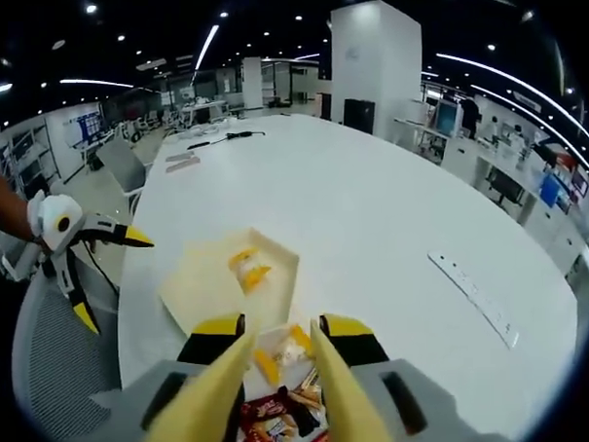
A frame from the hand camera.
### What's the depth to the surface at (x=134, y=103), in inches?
Roughly 167.9 in.

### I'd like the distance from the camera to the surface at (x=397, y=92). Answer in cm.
Around 220.5 cm.

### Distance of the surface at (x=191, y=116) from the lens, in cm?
Around 432.5 cm.

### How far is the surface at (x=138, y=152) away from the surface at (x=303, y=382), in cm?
Around 548.1 cm.

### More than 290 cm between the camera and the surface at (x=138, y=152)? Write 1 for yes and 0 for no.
1

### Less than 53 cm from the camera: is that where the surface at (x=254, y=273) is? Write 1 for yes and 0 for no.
1

